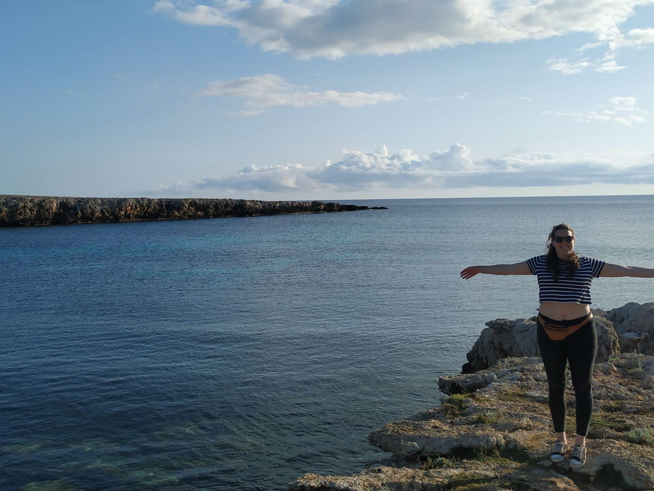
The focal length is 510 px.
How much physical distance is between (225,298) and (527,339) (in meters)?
16.8

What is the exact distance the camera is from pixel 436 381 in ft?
47.2

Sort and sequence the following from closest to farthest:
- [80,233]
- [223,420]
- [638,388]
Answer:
[638,388] → [223,420] → [80,233]

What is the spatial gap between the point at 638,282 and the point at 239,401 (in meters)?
25.9

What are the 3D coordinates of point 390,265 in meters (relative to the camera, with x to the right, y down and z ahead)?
(4.74, 1.53, 38.97)

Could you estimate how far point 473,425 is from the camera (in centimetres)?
862

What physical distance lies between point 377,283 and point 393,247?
75.0ft

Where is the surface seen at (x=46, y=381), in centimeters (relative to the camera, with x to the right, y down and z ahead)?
(-817, 396, 1446)

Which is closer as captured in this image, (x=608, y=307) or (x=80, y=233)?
(x=608, y=307)

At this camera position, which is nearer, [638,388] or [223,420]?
[638,388]

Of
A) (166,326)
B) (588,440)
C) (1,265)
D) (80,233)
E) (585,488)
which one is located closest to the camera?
(585,488)

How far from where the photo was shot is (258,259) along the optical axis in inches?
1750

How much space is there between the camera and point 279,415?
12.2m

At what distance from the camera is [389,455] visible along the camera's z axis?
9.76 m

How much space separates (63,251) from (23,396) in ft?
141

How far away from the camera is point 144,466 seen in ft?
32.4

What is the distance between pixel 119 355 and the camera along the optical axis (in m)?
16.9

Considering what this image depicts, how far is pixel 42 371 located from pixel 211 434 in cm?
738

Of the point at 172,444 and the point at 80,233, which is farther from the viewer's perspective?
the point at 80,233

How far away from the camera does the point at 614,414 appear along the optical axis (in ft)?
27.7

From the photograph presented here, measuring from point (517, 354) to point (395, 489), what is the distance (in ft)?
26.4

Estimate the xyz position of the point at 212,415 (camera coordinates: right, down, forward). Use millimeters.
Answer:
(-2776, 4095, 12240)

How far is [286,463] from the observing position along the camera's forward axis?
32.5ft
